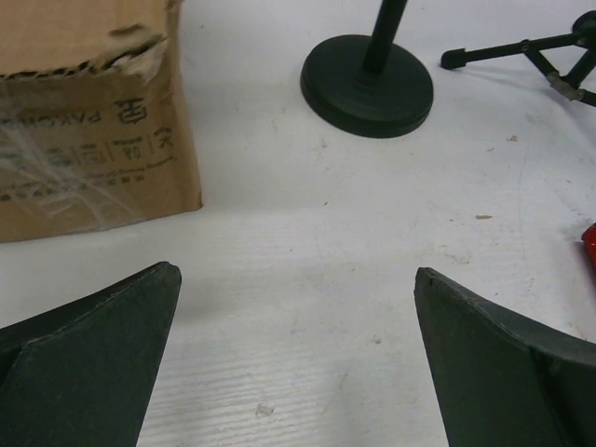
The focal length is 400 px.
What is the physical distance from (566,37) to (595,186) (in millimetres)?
123

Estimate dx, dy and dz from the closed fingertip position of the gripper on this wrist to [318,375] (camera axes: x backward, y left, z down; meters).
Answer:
(-0.062, -0.012, 0.062)

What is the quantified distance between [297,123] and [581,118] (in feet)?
0.85

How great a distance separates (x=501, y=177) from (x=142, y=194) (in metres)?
0.25

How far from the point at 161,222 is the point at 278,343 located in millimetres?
103

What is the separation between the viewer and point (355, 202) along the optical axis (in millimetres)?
274

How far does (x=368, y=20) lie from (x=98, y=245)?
321 millimetres

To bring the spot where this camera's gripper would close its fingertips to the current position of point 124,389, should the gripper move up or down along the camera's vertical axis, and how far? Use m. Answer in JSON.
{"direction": "down", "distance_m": 0.026}

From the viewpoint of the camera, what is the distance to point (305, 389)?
207 millimetres

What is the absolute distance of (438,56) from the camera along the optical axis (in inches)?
14.73

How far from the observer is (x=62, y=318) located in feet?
0.30

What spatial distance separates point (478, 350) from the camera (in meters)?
0.09

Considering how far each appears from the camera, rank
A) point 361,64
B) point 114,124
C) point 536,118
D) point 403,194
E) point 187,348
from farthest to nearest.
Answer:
point 536,118 → point 361,64 → point 403,194 → point 187,348 → point 114,124

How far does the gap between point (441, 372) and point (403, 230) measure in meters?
0.16

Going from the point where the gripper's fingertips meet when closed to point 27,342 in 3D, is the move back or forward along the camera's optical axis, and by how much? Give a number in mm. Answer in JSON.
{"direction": "back", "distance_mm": 73}

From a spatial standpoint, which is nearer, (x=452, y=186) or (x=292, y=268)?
(x=292, y=268)

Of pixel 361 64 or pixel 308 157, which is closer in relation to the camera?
pixel 308 157

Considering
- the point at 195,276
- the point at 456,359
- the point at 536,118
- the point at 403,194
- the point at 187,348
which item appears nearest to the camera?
the point at 456,359

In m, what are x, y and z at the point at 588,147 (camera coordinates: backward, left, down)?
(-0.332, -0.246, -0.064)

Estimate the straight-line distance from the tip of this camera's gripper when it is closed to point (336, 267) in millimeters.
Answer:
100

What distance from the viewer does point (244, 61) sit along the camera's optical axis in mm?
336

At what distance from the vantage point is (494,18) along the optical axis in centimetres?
42.4

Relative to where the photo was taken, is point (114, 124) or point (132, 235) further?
point (132, 235)

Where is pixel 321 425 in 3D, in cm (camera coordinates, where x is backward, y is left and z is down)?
(-19.9, -1.2, 10.1)

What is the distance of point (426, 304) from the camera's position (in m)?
0.13

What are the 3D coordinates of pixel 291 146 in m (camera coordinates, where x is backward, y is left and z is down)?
(-0.293, 0.004, -0.055)

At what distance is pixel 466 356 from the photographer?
0.10m
